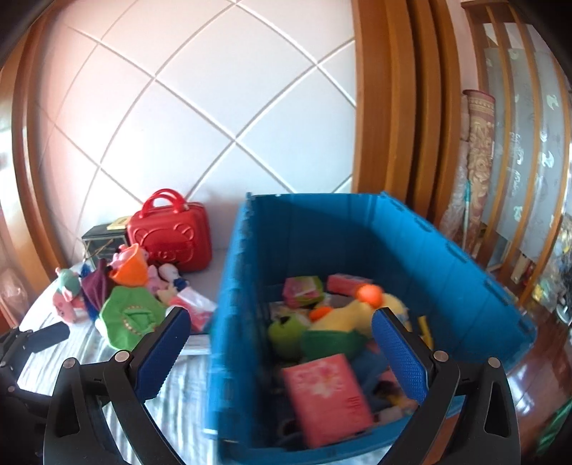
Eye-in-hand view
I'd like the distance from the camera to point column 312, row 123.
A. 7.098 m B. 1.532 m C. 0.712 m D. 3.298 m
C. 0.712 m
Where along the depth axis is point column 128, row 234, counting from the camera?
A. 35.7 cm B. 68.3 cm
B. 68.3 cm
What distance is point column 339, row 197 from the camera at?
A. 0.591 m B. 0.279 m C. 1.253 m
A. 0.591 m
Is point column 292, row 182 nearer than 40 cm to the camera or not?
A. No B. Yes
A. No
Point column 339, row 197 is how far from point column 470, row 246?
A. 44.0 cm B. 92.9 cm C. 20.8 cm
B. 92.9 cm
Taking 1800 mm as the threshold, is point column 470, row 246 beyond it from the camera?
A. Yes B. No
B. No
